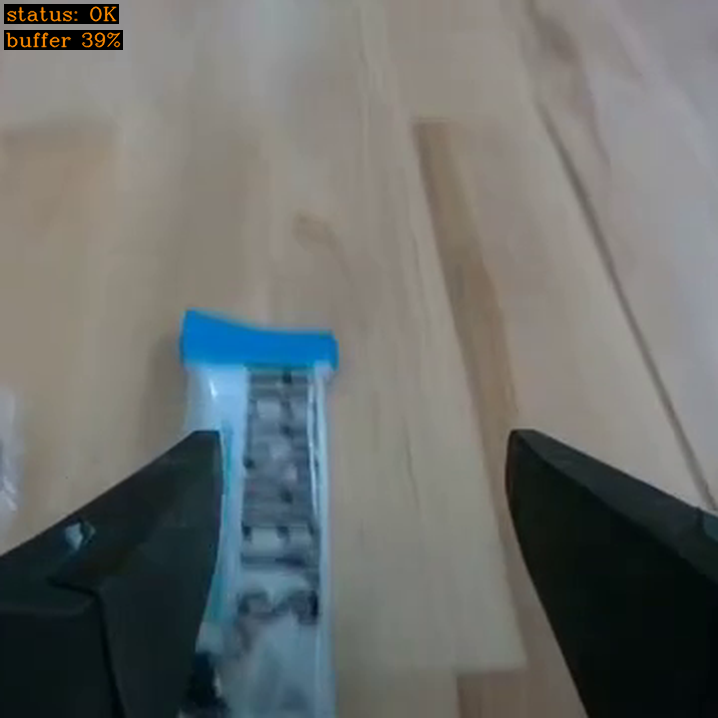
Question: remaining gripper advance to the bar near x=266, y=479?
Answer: About 1.0 centimeters.

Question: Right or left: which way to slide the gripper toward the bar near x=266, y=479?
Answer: Left.

